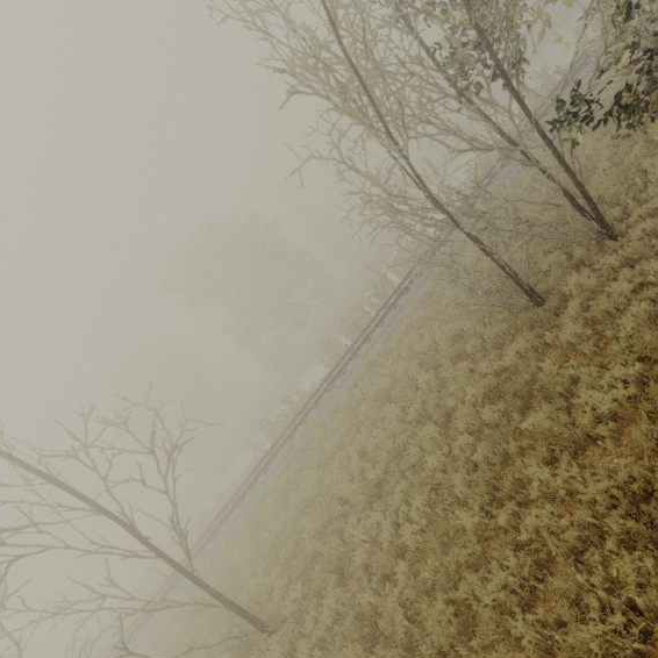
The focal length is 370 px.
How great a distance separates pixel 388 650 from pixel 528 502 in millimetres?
3040

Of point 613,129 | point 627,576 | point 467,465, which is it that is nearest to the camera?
point 627,576

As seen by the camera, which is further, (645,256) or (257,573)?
(257,573)

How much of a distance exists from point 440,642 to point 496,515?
1.88 meters

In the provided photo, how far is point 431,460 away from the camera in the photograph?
753 cm

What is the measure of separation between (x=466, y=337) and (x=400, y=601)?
21.9ft

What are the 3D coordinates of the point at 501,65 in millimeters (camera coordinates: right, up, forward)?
(2924, 4455, 6038)

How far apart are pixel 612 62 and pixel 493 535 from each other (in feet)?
23.4

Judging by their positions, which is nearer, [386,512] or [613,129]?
[386,512]

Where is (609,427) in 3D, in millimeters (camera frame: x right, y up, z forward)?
(3886, -1358, 5049)

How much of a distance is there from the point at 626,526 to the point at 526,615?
5.30ft

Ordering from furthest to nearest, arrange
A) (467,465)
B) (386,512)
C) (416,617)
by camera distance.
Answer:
(386,512) > (467,465) > (416,617)

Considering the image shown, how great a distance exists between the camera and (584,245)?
779cm

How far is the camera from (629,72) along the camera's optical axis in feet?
17.4

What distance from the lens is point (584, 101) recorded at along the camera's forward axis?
554cm

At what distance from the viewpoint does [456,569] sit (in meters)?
5.89

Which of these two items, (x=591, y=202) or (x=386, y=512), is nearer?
(x=591, y=202)

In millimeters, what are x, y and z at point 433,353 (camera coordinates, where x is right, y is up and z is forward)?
(3104, -741, 10983)

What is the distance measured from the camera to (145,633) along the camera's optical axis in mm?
17827

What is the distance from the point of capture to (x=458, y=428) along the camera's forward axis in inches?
302

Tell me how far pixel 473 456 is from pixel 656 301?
13.3 feet

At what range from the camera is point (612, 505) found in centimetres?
465
